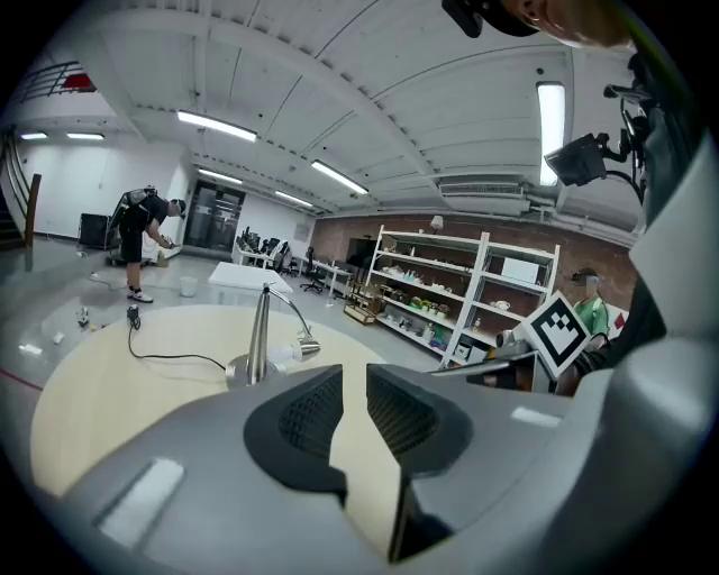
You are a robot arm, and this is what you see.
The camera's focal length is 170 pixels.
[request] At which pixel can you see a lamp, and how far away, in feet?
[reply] (x=262, y=337), 1.1 feet
